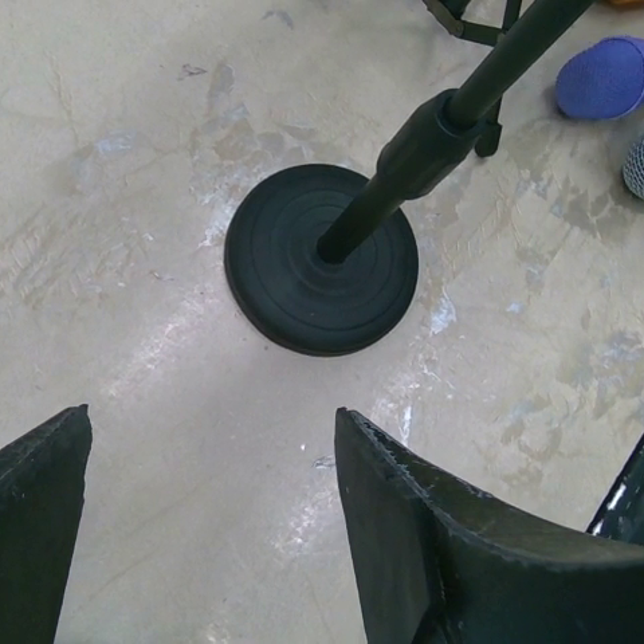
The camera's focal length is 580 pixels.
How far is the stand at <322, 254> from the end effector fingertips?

180 mm, roughly.

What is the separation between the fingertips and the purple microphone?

roughly 356 mm

